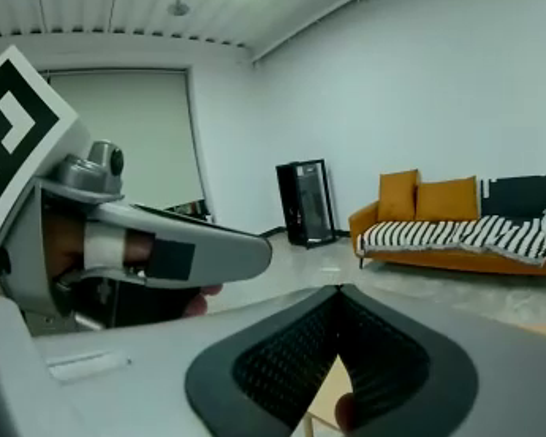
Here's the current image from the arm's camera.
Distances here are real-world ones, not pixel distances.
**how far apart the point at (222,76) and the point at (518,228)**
Just about 3778 mm.

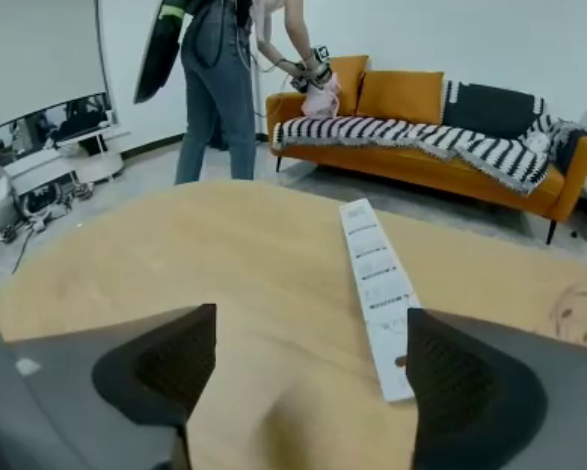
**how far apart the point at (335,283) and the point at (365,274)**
Just about 29 mm.

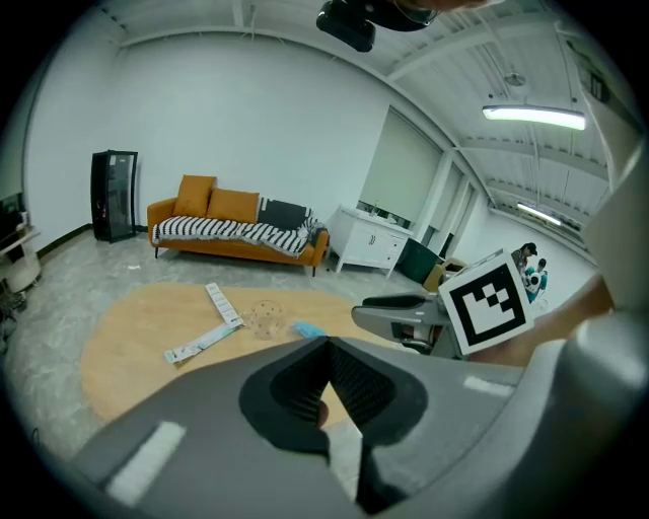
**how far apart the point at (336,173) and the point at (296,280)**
Just about 1419 mm.

